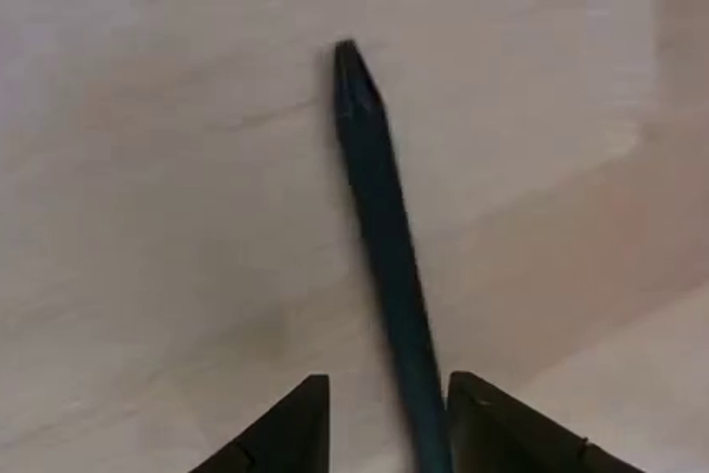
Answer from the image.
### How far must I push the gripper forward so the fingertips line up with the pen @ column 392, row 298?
1.7 cm.

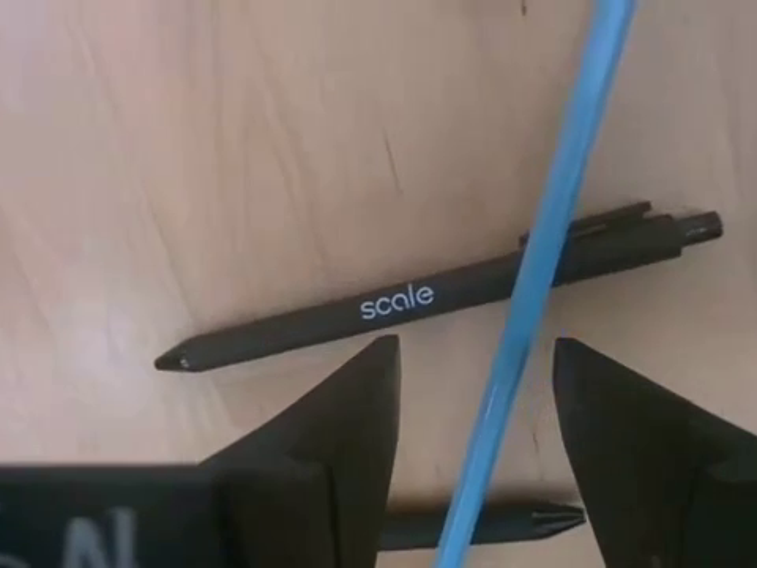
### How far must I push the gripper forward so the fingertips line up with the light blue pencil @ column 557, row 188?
1.8 cm.

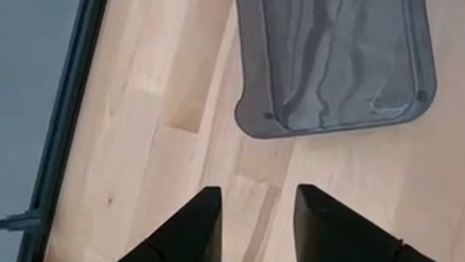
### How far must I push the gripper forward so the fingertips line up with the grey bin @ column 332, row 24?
30.6 cm.

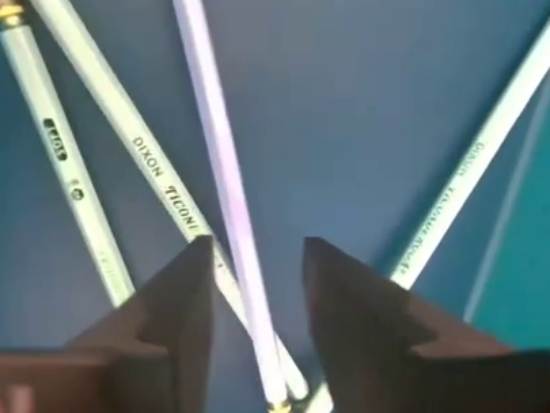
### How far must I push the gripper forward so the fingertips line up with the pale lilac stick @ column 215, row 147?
1.9 cm.

